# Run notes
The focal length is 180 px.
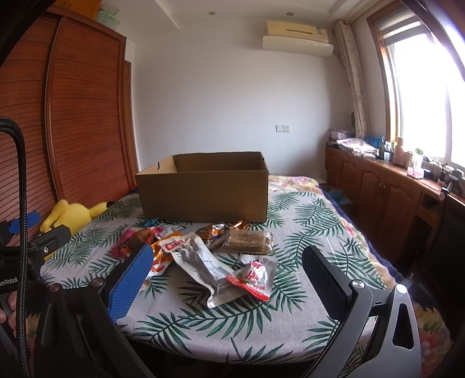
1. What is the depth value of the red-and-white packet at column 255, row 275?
23.7 cm
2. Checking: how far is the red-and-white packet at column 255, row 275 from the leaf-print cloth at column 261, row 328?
8.4 cm
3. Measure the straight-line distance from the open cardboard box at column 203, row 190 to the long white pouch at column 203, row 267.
17.2 cm
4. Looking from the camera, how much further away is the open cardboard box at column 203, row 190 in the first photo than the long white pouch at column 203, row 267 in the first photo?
12.8 cm
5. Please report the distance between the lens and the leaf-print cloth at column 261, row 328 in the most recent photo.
16.4 cm
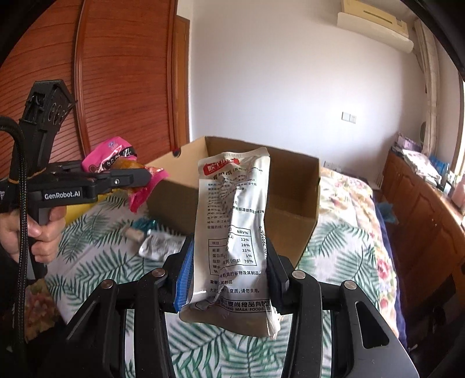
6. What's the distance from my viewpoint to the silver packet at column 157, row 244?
28.5 cm
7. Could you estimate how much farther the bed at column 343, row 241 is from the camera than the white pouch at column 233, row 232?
20.5 cm
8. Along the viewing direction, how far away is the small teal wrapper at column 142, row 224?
33.9 cm
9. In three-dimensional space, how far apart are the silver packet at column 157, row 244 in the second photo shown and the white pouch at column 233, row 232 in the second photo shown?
23.0 cm
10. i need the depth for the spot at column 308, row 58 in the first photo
160.7 cm
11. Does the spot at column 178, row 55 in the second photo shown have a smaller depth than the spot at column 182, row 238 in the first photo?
nope
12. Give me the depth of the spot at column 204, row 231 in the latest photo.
11.6 cm
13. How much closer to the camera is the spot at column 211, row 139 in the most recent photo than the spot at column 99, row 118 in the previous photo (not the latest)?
42.5 cm
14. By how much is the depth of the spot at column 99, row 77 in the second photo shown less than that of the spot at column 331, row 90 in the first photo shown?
113.2 cm
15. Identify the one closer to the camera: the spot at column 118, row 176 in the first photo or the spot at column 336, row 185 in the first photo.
the spot at column 118, row 176 in the first photo
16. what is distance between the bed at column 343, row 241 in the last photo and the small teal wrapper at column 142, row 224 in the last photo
42.2 cm
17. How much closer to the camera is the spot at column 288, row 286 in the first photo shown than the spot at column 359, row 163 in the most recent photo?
138.1 cm
